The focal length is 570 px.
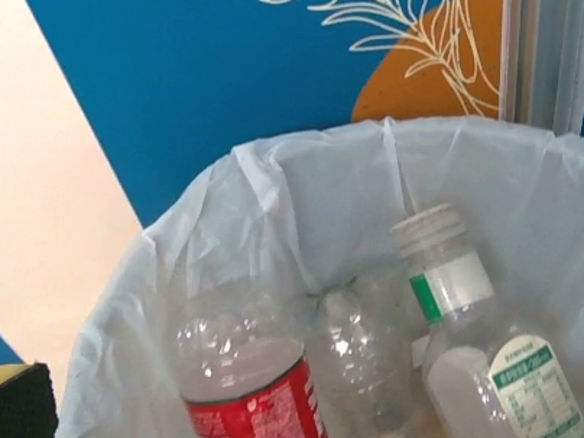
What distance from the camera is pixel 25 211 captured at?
348mm

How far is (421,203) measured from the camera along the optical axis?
321 mm

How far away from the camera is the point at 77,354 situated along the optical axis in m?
0.227

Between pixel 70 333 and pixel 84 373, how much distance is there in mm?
216

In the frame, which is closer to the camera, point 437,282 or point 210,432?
point 210,432

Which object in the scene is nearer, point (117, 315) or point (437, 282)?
point (117, 315)

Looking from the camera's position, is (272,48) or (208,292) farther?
(272,48)

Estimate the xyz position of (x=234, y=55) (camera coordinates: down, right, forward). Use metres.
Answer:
(-0.090, -0.031, 0.312)

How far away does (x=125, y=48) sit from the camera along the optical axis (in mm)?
296

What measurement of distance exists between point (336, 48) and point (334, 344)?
0.169 meters

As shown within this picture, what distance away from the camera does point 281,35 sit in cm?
31.1

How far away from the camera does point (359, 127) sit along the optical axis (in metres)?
0.305

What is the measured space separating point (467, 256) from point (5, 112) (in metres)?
0.262

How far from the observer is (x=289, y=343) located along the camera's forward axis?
0.292 m

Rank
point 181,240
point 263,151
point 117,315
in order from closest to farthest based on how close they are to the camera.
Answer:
point 117,315
point 181,240
point 263,151

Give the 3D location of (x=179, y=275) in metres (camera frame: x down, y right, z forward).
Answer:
(0.026, -0.051, 0.267)

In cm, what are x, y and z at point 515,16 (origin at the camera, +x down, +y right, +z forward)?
(-12.1, 13.4, 32.7)

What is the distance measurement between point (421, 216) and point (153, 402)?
167mm

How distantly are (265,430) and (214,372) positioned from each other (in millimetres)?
35

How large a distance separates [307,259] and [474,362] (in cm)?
10.3

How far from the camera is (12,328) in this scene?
0.407 metres

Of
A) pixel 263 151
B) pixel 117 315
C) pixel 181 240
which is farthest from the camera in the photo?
pixel 263 151

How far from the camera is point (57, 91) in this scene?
30.4cm
